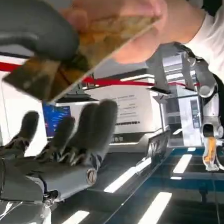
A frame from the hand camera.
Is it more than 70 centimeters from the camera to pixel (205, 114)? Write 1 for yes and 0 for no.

1

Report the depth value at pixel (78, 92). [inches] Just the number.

52.9

